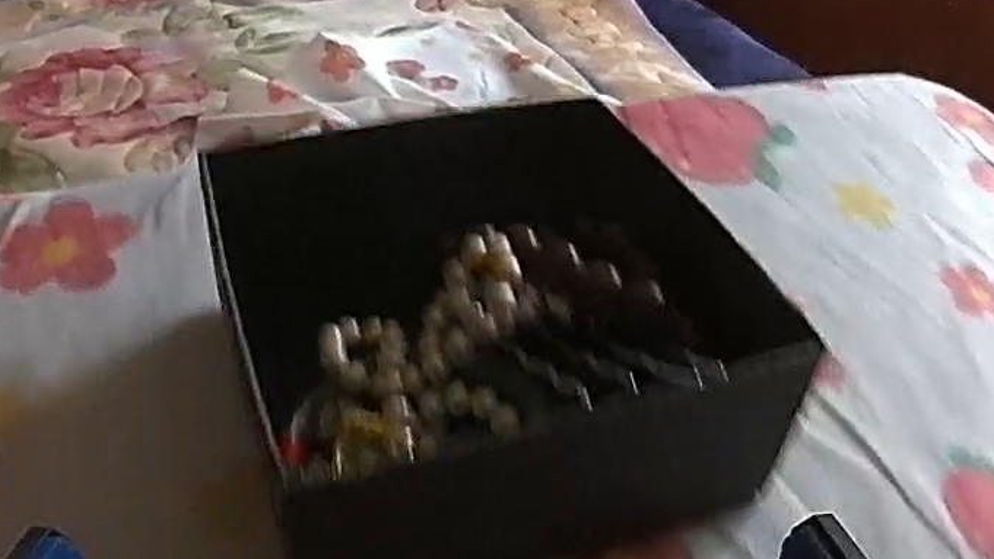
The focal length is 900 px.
What sign is the black box at <326, 228>'s horizontal offset from centre if leftward counts as positive, positive or negative?
A: negative
B: positive
Answer: B
Which way should a virtual pan shift the view, left or right, so that the black box at <326, 228> drifts toward the edge?
A: right
B: left
Answer: A
